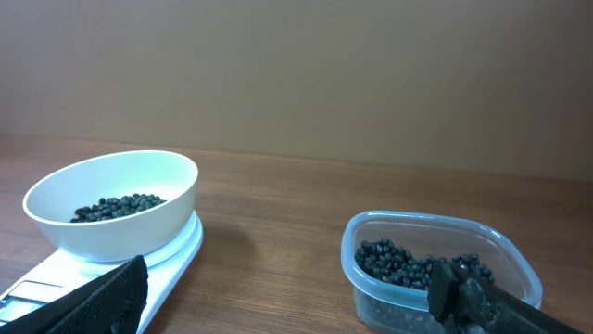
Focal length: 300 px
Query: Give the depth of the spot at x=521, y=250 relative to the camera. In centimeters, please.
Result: 38.8 centimeters.
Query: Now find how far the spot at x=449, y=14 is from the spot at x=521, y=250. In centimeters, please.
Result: My estimate is 37.2 centimeters.
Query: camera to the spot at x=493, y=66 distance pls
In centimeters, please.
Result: Depth: 50.6 centimeters.
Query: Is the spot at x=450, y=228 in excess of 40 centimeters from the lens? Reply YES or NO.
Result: NO
